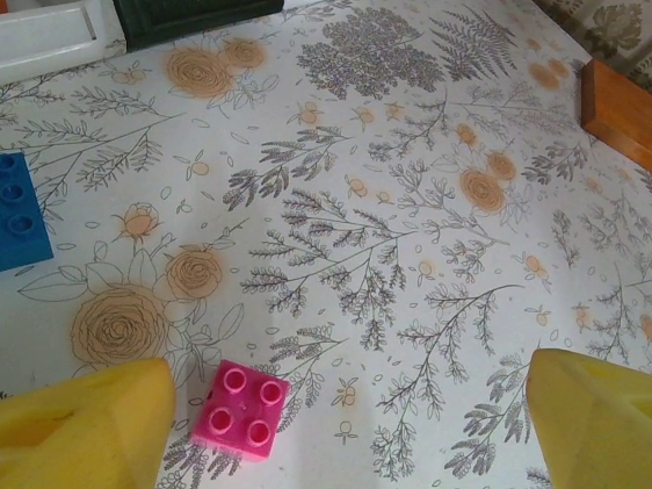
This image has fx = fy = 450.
So that the arms' paths don't cross, which object should the right-hand arm in the image handle, the pink brick located at (243, 407) or the blue brick located at (6, 230)?
the pink brick
Numbering the items starting from the image's right edge, which gets number 1, the pink brick located at (243, 407) or the blue brick located at (6, 230)?
the pink brick
